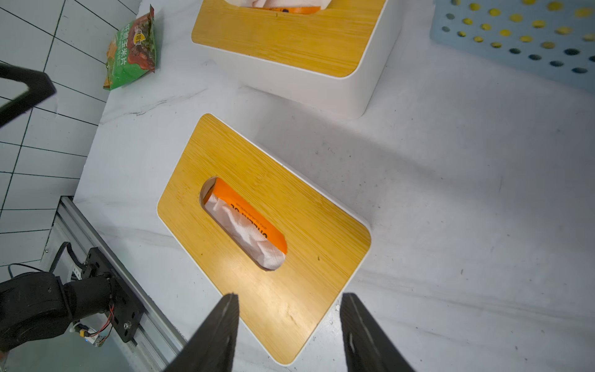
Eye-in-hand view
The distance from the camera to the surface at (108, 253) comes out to 428 millimetres.
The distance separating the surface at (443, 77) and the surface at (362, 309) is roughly 251 millimetres.
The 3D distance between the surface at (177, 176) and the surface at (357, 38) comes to 220 millimetres.
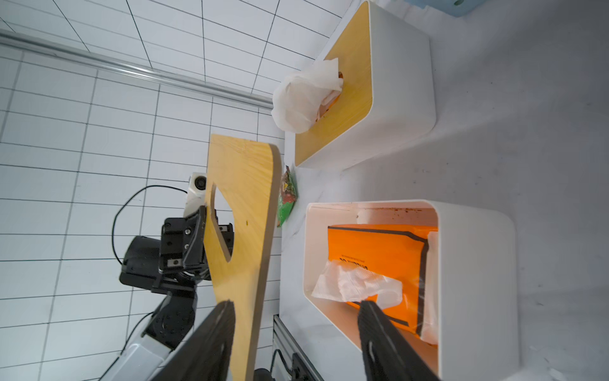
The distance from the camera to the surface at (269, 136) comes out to 855 millimetres.
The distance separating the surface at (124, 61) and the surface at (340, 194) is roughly 785 millimetres.
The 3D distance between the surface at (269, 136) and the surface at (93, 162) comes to 558 millimetres.
